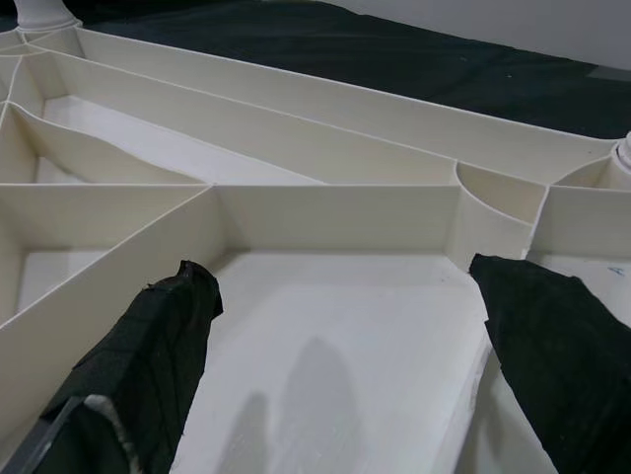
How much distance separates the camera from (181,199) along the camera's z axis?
17.8 centimetres

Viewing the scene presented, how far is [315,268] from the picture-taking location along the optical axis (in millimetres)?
184

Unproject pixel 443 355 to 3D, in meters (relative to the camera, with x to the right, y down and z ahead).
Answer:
(0.046, 0.044, 0.147)

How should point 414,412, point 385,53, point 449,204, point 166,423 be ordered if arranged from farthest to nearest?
point 385,53 > point 449,204 > point 414,412 > point 166,423

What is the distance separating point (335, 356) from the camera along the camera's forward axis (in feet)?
0.485

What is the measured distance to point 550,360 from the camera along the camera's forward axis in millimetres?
72

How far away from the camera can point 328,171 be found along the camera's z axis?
23.2 cm

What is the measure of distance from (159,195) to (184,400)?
0.119m

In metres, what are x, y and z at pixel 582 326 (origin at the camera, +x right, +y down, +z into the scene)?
(0.044, 0.015, 0.066)

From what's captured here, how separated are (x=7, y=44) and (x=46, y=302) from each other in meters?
0.366

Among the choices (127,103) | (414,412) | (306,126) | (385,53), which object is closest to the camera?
(414,412)

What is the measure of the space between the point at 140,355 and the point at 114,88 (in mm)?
310

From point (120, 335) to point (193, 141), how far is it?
23.9 centimetres

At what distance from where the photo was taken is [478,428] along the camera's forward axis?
12.2cm

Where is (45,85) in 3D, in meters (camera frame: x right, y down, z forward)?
(-0.229, -0.127, 0.333)

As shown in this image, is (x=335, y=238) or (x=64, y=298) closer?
(x=64, y=298)

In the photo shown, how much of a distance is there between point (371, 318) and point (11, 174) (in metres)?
0.204

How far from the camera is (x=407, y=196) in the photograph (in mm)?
173

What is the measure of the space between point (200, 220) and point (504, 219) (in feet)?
0.416

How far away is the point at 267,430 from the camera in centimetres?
12.7

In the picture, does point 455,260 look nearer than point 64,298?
No

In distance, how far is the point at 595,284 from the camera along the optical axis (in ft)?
0.543
